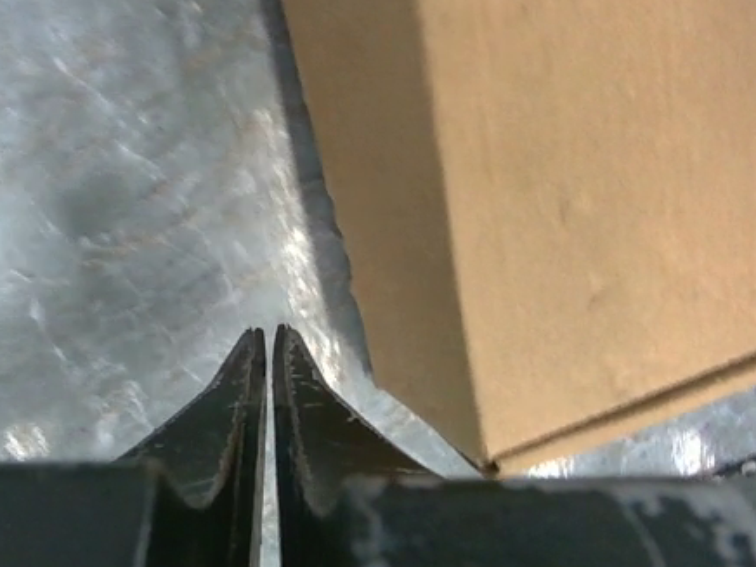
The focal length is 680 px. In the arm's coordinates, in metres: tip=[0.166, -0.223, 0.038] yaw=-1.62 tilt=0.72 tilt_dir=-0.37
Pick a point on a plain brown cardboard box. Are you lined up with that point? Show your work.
Plain brown cardboard box: pixel (553, 39)
Going straight down, the gripper lands at: (237, 315)
Offset right in the image: about 0.049 m
Offset up in the image: about 0.063 m
Image right, in the arm's axes = (cos(yaw), sin(yaw)) = (cos(-1.62), sin(-1.62)) = (-0.049, -0.999)
Image up, in the arm's axes = (-sin(yaw), cos(yaw)) = (0.999, -0.049)
Move = offset right * image right + offset up * image up = 0.049 * (-0.049, -0.999) + 0.063 * (0.999, -0.049) = (0.061, -0.052) m
Target = tip + move = (0.166, -0.223) + (0.061, -0.052) = (0.227, -0.275) m
Distance to move = sqrt(0.061^2 + (-0.052)^2) = 0.080 m
Lined up (within 0.02 m)? 0.080 >= 0.02, so no
